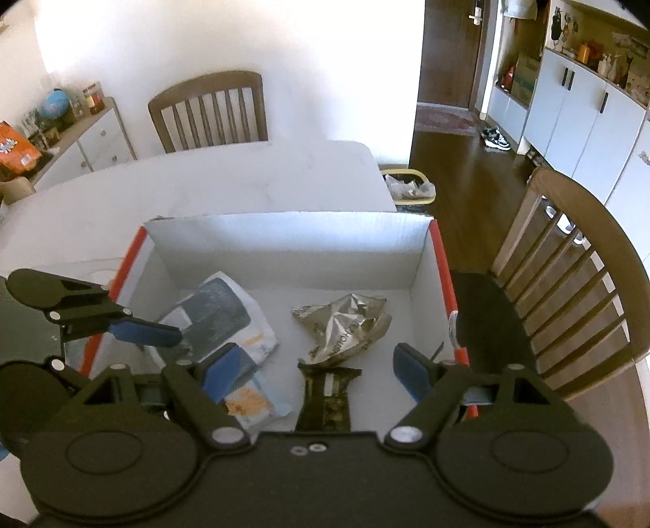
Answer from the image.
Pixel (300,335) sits 30.1 cm from the camera.
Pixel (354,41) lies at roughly 85.0 cm from the camera.
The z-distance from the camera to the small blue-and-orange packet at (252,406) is 24.4 cm.
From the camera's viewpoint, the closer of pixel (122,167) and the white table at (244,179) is the white table at (244,179).
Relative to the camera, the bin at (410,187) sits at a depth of 118.9 cm.
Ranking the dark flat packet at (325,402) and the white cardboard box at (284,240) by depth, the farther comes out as the white cardboard box.
